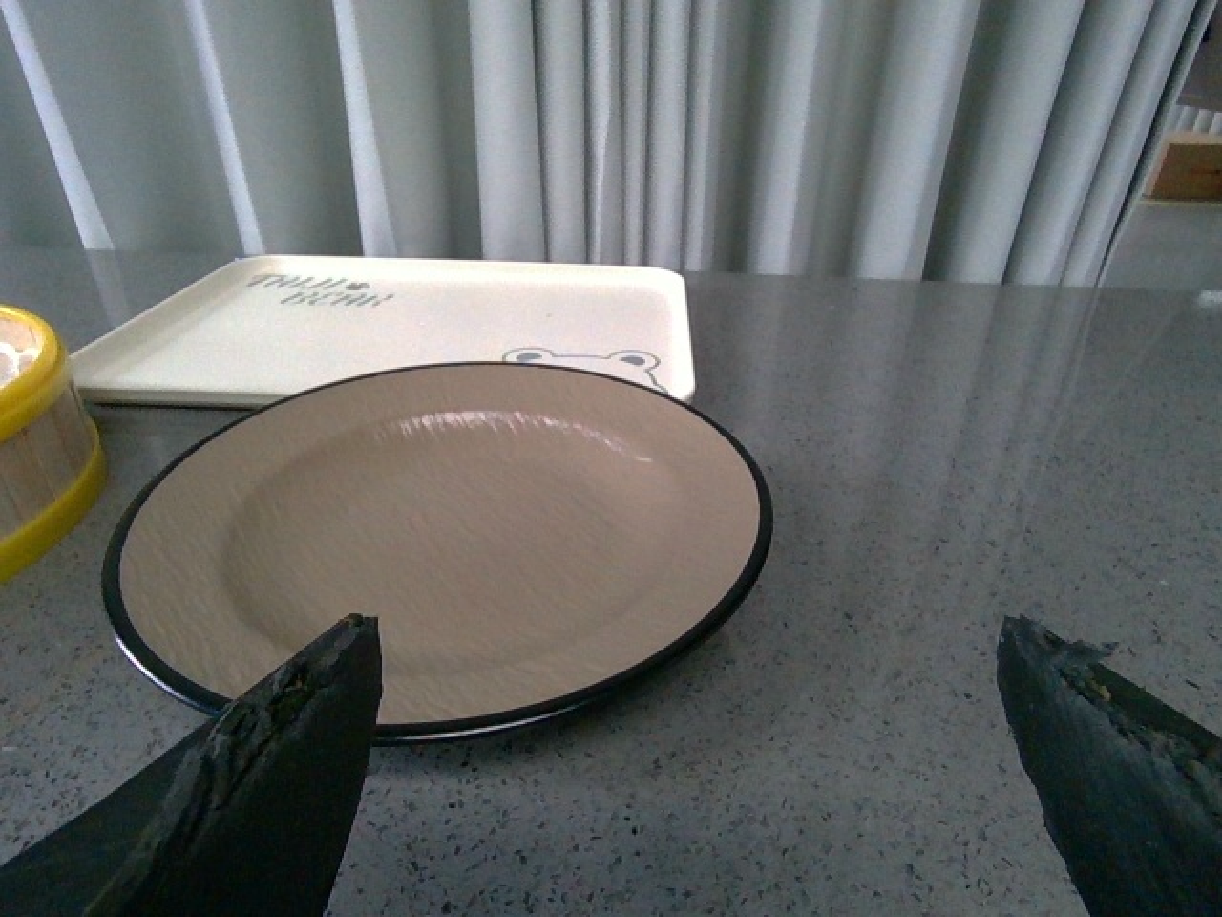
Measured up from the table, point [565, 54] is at 178 millimeters.
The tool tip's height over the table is 124 millimeters.
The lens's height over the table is 193 millimeters.
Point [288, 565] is 25 millimeters above the table.
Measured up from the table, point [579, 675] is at 44 millimeters.
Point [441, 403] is 42 millimeters above the table.
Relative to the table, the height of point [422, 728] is 47 millimeters.
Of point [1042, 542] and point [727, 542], point [727, 542] is higher.
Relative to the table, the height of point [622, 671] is 47 millimeters.
